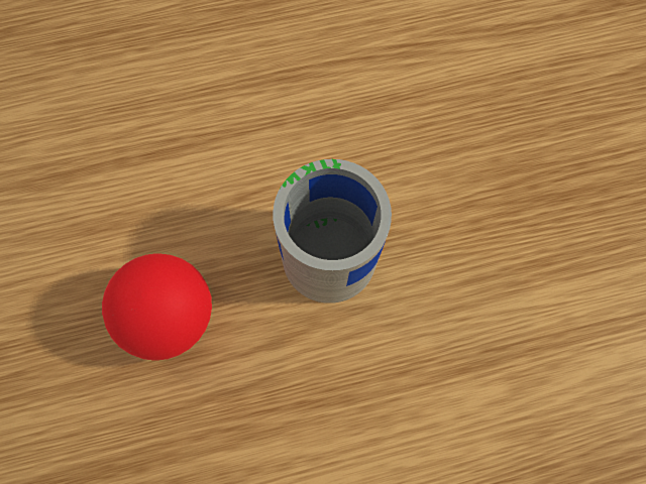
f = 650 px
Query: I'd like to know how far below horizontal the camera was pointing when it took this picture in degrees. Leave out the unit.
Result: 73
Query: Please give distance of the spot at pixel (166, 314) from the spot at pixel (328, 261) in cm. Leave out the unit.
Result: 8.2
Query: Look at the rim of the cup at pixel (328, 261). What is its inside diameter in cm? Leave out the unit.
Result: 4.5
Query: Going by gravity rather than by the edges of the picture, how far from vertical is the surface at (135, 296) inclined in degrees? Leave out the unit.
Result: 81
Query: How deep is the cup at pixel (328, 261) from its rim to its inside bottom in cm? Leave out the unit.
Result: 6.9
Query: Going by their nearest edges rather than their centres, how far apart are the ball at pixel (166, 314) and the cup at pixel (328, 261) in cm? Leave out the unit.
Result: 4.1
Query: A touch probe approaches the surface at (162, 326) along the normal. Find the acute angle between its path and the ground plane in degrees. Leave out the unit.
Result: 53
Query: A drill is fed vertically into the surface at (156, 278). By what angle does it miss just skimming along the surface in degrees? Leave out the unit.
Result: 68
